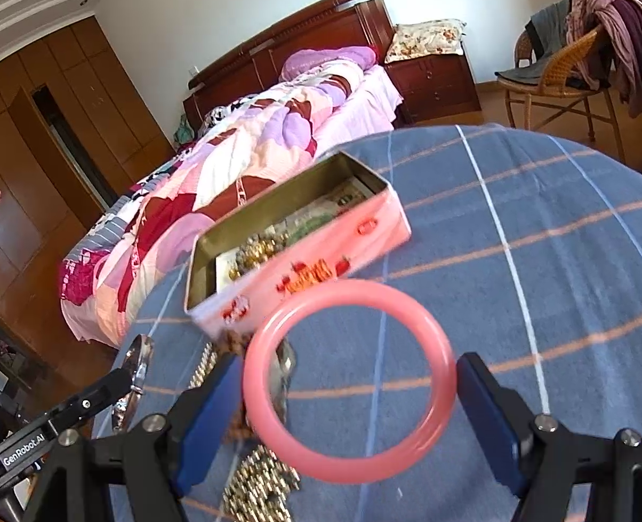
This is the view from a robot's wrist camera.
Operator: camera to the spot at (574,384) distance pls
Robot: 4.5 inches
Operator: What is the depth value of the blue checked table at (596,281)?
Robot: 5.6 inches
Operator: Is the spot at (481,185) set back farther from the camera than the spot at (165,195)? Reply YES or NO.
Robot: NO
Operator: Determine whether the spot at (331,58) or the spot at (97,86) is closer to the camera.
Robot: the spot at (331,58)
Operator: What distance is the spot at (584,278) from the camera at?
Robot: 5.9 inches
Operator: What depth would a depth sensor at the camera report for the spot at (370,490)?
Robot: 5.2 inches
